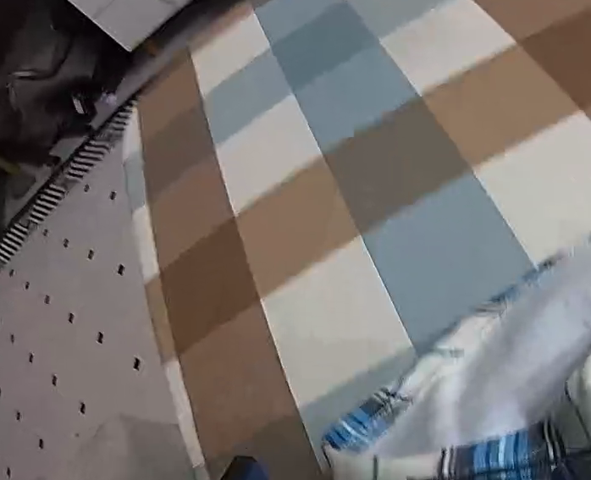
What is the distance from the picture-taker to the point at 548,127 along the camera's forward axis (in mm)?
189

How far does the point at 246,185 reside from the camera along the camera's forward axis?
25.6cm

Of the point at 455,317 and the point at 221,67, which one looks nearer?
the point at 455,317

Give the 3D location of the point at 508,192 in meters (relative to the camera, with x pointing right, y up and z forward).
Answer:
(0.080, 0.020, 0.188)

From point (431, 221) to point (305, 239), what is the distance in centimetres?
5.6

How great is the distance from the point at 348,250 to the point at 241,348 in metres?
0.064

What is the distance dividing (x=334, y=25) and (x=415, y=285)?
154 millimetres

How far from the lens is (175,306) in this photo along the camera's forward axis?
25.6 centimetres

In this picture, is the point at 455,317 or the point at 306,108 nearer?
the point at 455,317

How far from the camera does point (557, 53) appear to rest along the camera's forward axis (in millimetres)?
197

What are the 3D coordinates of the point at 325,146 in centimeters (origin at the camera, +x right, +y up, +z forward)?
(1.3, 4.3, 24.0)

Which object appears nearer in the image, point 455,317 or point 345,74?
point 455,317

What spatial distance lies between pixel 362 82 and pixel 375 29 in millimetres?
34

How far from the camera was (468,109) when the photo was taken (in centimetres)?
20.9

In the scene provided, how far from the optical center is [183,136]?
29.7 cm

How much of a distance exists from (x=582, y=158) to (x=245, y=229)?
15.1cm

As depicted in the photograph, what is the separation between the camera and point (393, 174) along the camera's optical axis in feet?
0.711

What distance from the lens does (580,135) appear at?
181mm

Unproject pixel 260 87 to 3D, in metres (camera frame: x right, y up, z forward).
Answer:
(-0.021, 0.082, 0.276)

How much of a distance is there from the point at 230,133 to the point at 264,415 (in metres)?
0.146

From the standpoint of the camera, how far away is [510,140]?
0.641 feet
